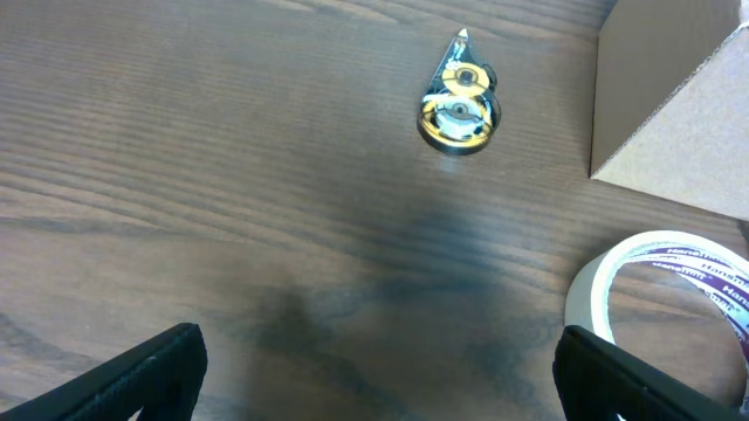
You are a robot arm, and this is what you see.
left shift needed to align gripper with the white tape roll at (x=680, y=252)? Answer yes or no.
no
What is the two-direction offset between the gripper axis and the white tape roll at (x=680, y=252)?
5.6 inches to the right and 0.9 inches down
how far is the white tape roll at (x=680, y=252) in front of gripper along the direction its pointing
3.1 inches
